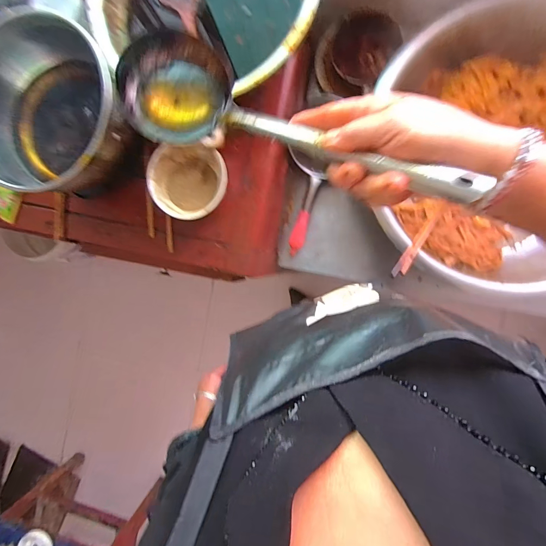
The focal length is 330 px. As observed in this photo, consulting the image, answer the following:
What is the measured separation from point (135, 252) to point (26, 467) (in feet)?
5.42

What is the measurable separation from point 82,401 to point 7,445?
0.39 metres

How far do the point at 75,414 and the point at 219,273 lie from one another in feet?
5.14

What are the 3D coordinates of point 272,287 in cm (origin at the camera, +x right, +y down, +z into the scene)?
(-0.4, 6.8, 150.0)

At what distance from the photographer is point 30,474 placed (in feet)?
5.20

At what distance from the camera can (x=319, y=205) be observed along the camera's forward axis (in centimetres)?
79.6

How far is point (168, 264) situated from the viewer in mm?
628

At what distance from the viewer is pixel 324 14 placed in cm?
72.0

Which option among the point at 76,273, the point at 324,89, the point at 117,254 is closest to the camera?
the point at 117,254

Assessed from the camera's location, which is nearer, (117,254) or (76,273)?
(117,254)

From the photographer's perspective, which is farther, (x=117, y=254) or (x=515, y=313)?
(x=117, y=254)

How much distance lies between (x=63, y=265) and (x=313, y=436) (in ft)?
5.08

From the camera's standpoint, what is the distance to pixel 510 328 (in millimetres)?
601

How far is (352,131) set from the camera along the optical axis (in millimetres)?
256

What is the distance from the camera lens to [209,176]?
584 mm

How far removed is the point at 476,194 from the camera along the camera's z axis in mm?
224

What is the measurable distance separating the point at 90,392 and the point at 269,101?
5.749 ft

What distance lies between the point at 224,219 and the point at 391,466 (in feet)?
1.67

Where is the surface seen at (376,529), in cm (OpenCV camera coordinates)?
(5.0, 12.6, 16.2)

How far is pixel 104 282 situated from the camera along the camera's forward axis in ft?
5.19

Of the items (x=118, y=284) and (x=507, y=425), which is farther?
(x=118, y=284)

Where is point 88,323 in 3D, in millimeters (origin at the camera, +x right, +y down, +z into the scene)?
(-959, 264, 1720)

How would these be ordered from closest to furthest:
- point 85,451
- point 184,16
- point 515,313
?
1. point 184,16
2. point 515,313
3. point 85,451
